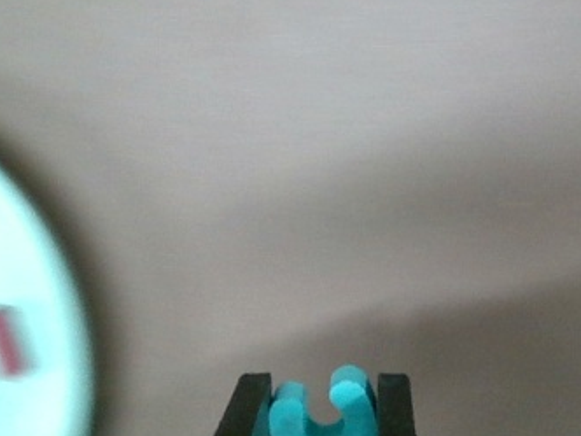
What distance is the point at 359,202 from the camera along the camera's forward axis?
23.7 cm

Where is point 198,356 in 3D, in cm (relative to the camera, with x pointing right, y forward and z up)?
(-3.3, 25.8, -5.0)

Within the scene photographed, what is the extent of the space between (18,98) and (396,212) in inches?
5.62

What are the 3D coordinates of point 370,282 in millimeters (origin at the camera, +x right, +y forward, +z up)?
(29, 241, -23)

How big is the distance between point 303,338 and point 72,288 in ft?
0.287

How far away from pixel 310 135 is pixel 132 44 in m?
0.071

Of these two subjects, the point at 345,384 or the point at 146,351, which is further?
the point at 146,351

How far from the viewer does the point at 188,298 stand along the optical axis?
255mm

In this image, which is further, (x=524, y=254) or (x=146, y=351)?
(x=146, y=351)

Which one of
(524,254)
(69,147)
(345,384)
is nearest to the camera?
(345,384)

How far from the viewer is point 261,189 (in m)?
0.243

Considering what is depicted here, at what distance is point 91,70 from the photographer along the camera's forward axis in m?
0.247

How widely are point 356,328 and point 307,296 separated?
0.021 meters

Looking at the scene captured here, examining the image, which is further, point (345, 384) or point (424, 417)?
point (424, 417)

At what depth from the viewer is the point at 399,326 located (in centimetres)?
24.2

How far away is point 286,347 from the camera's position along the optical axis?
251 mm

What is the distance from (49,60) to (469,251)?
0.539ft

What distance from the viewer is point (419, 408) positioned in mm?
246

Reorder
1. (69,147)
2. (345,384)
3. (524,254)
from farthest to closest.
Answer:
(69,147) > (524,254) > (345,384)

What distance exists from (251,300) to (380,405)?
4.35 inches

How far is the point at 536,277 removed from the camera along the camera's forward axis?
230 millimetres

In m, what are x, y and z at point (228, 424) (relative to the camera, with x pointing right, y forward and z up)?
(-0.012, 0.142, -0.041)

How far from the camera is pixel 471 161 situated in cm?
22.7
